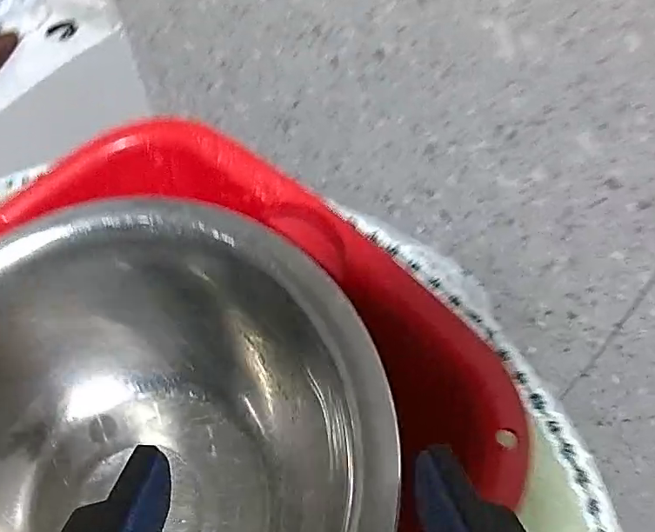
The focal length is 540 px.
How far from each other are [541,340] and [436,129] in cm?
23.1

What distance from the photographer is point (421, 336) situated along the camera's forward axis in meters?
0.15

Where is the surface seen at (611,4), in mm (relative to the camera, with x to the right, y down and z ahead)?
(154, -144, 233)

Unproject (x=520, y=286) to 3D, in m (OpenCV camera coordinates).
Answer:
(0.174, 0.016, 0.458)

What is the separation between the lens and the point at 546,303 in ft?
1.47

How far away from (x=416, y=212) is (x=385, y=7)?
203 mm

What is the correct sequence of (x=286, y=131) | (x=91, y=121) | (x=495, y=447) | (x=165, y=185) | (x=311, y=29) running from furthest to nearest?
1. (x=91, y=121)
2. (x=286, y=131)
3. (x=311, y=29)
4. (x=165, y=185)
5. (x=495, y=447)

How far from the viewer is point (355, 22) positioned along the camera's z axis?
0.38 meters

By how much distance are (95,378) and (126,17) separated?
0.55 m

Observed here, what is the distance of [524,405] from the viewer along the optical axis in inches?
5.50

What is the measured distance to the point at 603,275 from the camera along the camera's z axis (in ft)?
1.23

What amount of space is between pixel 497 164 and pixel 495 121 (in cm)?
3.9

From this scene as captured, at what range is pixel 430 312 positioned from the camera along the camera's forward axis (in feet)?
0.52

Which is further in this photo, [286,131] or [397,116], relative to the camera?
[286,131]

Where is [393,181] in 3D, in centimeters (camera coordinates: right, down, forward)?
(6.1, -7.8, 48.5)

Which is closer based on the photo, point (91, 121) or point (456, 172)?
point (456, 172)

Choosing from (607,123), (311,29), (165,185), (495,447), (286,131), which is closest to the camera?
(495,447)

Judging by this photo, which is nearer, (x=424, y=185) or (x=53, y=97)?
(x=424, y=185)

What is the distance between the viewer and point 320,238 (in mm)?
176

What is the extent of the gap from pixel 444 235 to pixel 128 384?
35.8 centimetres

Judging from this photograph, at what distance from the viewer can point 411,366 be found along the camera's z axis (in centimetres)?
15.7

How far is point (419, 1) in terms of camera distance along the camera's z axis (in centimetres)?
32.4

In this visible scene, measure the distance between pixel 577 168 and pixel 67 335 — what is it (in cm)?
32.1
